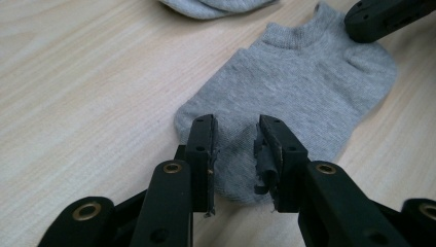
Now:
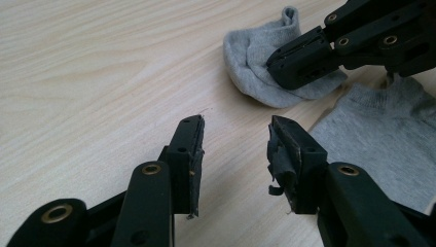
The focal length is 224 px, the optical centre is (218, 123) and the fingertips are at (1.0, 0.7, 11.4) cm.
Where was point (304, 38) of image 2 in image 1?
out of view
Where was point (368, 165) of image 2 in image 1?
[271, 110]
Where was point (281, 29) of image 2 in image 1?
out of view
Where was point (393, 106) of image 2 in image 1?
[312, 46]
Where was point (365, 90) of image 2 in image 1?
[281, 29]
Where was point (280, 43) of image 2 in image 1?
out of view
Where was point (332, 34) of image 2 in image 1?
out of view
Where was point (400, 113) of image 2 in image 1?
[320, 54]
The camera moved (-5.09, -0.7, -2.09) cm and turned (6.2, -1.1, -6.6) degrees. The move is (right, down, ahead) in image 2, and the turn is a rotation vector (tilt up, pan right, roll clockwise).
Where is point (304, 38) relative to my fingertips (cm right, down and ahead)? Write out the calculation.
In image 1: out of view, so can't triangulate
Estimated depth: about 14.6 cm
Right of the camera = (x - centre x) * depth / focal length = (304 - 218) * 14.6 / 224 = 5.6 cm
Down from the camera = (y - centre y) * depth / focal length = (38 - 123) * 14.6 / 224 = -5.5 cm
Offset = (right, down, depth) - fingertips = (5.6, -5.5, 14.6) - (1.0, 0.7, 11.4) = (4.6, -6.2, 3.2) cm
Would the fingertips close on that exact spot? no
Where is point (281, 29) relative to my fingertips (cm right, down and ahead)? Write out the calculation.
In image 1: out of view, so can't triangulate
Estimated depth: about 16.9 cm
Right of the camera = (x - centre x) * depth / focal length = (281 - 218) * 16.9 / 224 = 4.8 cm
Down from the camera = (y - centre y) * depth / focal length = (29 - 123) * 16.9 / 224 = -7.1 cm
Offset = (right, down, depth) - fingertips = (4.8, -7.1, 16.9) - (1.0, 0.7, 11.4) = (3.8, -7.8, 5.5) cm
Would the fingertips close on that exact spot? no
